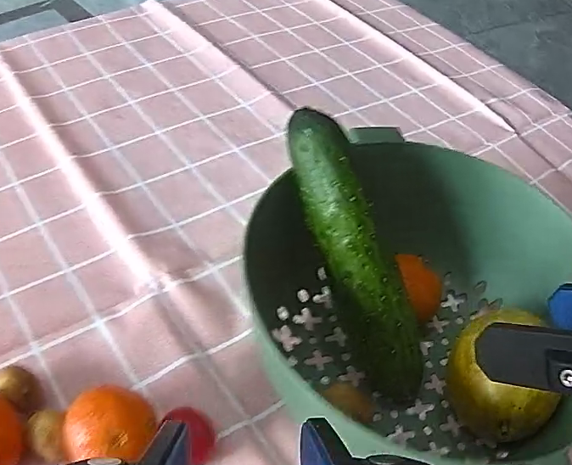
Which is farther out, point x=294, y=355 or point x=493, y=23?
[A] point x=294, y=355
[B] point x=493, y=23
[B] point x=493, y=23
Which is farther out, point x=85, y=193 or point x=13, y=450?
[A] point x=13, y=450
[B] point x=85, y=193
[B] point x=85, y=193
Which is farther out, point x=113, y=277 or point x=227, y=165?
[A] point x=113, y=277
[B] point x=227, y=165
[B] point x=227, y=165
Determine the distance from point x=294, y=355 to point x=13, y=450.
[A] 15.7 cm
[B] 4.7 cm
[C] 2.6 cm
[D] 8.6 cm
[A] 15.7 cm
